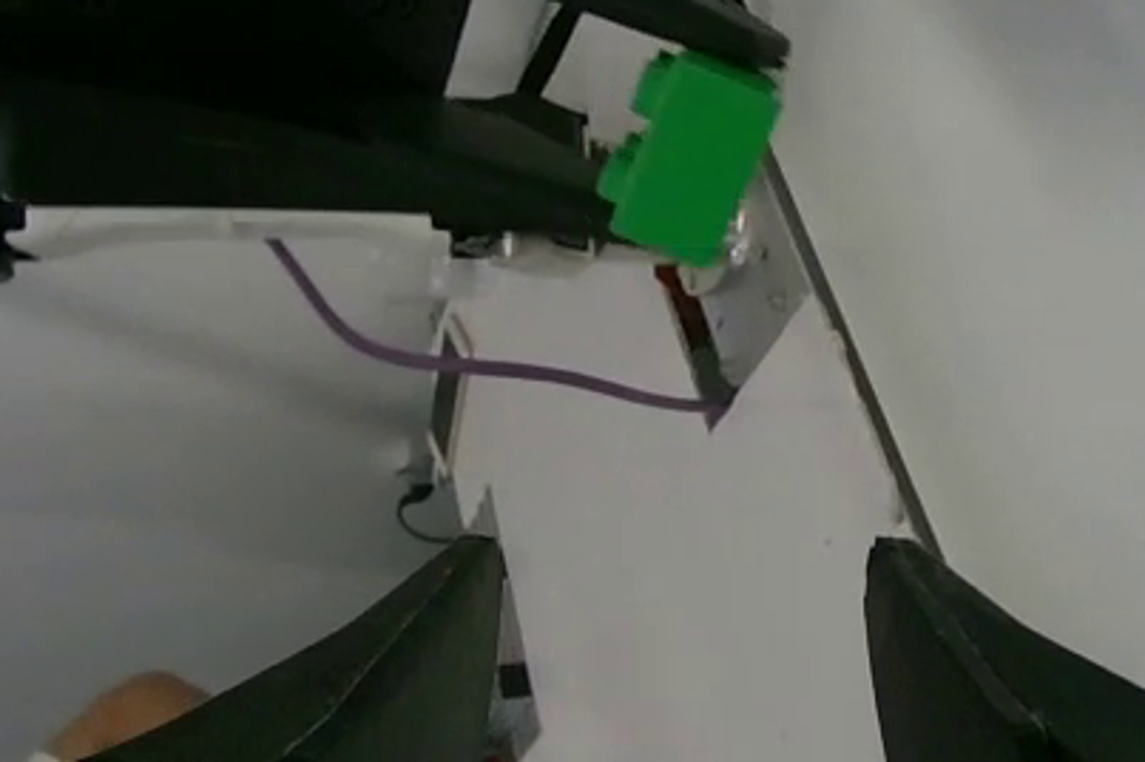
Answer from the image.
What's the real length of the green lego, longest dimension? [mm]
34 mm.
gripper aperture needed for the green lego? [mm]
21 mm.
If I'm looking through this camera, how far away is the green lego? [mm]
188 mm.
